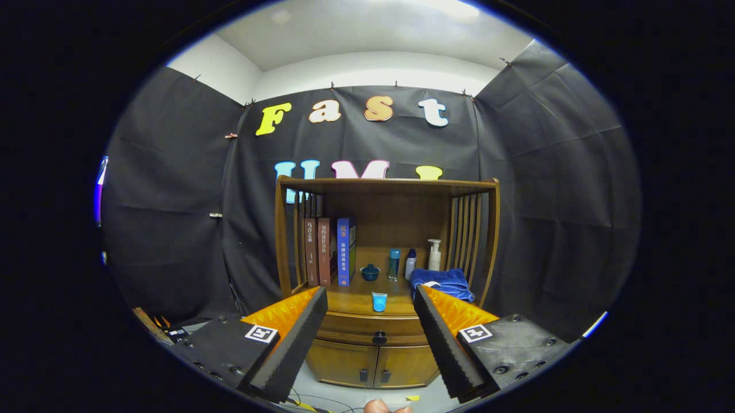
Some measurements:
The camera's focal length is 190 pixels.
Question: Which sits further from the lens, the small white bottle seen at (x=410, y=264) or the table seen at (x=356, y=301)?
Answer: The small white bottle

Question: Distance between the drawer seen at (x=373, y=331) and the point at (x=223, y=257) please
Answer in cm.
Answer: 127.4 cm

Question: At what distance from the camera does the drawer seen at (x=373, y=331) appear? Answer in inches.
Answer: 15.6 in

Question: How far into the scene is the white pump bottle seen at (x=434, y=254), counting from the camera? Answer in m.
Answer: 0.642 m

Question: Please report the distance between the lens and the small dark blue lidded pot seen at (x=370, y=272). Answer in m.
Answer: 0.642 m

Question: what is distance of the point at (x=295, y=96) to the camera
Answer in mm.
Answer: 1239 mm

